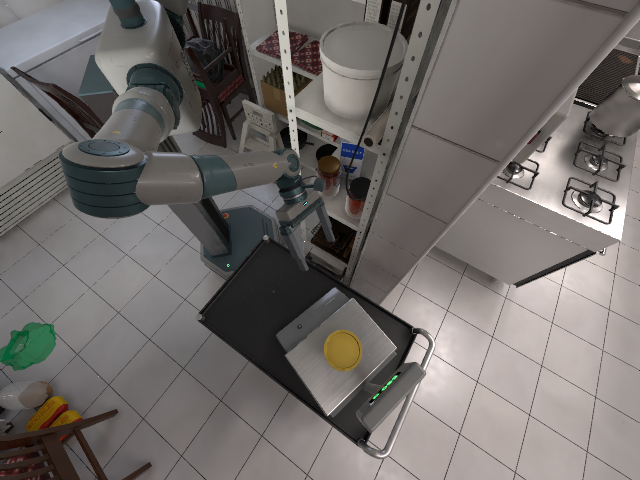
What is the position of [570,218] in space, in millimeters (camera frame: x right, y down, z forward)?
(1187, -102, 1247)

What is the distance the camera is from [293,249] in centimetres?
67.2

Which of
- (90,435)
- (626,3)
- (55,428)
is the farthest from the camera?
(90,435)

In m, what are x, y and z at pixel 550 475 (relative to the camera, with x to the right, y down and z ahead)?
(1.314, 1.342, 1.500)

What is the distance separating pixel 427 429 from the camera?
1594 millimetres

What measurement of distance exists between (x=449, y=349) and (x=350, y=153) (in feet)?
4.96

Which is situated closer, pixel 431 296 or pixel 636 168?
pixel 431 296

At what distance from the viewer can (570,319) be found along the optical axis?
6.209ft

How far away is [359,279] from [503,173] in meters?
0.94

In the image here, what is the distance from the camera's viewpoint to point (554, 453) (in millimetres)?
1545

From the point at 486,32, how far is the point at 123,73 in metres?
0.85

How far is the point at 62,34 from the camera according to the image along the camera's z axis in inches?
79.69

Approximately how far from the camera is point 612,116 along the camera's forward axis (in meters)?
1.38

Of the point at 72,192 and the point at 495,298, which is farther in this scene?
the point at 495,298

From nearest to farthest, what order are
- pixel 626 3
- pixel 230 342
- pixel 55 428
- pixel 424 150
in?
1. pixel 626 3
2. pixel 424 150
3. pixel 230 342
4. pixel 55 428

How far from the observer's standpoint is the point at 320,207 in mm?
740

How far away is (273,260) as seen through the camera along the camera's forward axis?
1169 millimetres

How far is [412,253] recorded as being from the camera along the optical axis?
39.76 inches

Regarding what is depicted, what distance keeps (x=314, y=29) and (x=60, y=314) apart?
2.70 meters

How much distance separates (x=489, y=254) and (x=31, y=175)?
3536mm

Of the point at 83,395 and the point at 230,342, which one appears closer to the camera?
the point at 230,342

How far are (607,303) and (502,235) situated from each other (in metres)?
1.23

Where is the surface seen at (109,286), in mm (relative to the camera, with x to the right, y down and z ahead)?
(-1585, 350, 1982)
